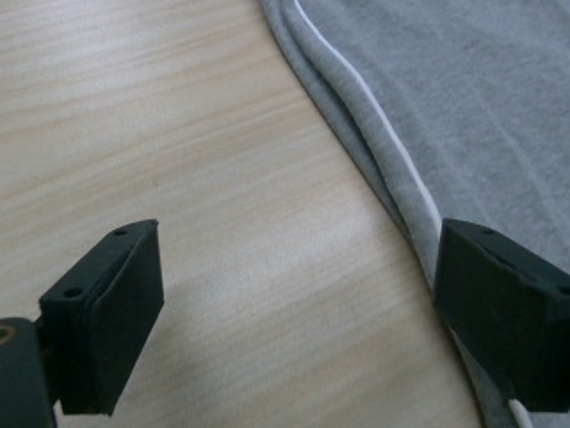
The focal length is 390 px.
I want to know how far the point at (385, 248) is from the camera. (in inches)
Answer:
5.2 in
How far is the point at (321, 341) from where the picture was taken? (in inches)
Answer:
4.6 in
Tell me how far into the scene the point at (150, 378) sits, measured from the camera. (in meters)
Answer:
0.106 m
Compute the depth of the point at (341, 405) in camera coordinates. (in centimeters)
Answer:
10.8 cm
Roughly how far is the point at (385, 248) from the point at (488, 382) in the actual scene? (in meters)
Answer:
0.048 m
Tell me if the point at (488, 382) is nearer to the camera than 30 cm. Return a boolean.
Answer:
true
